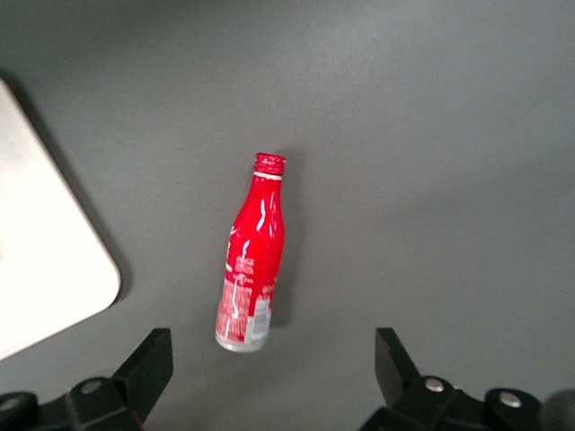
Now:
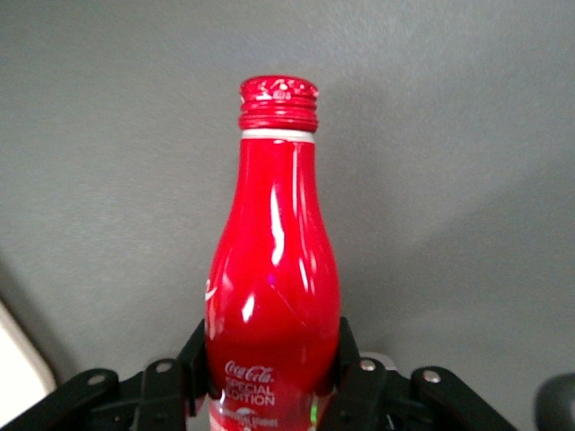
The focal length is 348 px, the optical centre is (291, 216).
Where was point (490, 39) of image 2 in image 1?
[358, 122]
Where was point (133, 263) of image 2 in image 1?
[167, 211]
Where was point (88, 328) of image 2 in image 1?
[137, 243]
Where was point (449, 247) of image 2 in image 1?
[329, 220]
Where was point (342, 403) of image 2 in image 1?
on the gripper
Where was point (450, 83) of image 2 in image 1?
[337, 140]
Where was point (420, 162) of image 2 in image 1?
[319, 176]
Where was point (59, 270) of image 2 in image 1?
[125, 210]
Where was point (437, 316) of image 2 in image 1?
[320, 254]
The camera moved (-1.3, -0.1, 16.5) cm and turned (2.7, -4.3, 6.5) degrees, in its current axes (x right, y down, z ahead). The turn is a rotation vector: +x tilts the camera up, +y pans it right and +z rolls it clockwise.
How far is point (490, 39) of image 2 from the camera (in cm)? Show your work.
In image 1: (358, 122)
Lens distortion: small
Without the rotation = (358, 122) rotated by (-2.7, 4.3, -6.5) degrees = (374, 130)
Shift in x = 374 - 490 = -116 px
Pixels from centre = 374 - 291 = 83 px
Depth = (focal length * move right - pixels from centre * move ahead) / shift = (348 * (-1.3) - 83 * 16.5) / (-116) = (-452.4 - 1369.5) / (-116) = -1821.9 / (-116) = 15.7 cm
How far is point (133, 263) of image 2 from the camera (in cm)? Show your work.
In image 1: (167, 211)
Lens distortion: small
Without the rotation = (167, 211) rotated by (-2.7, 4.3, -6.5) degrees = (197, 240)
Shift in x = 197 - 133 = 64 px
Pixels from centre = 197 - 291 = -94 px
Depth = (focal length * move right - pixels from centre * move ahead) / shift = (348 * (-1.3) - (-94) * 16.5) / 64 = (-452.4 - (-1551)) / 64 = 1098.6 / 64 = 17.2 cm
